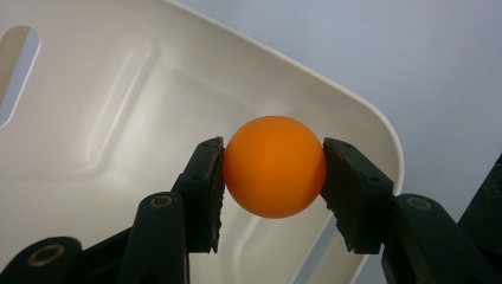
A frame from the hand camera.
What depth would a depth sensor at the camera report for the orange ball at pixel (274, 165)? Use cm. Just the number.
7.6
How wide do my fingers need to spread to hold the orange ball at pixel (274, 165)? Use cm. Just the number.
3.4
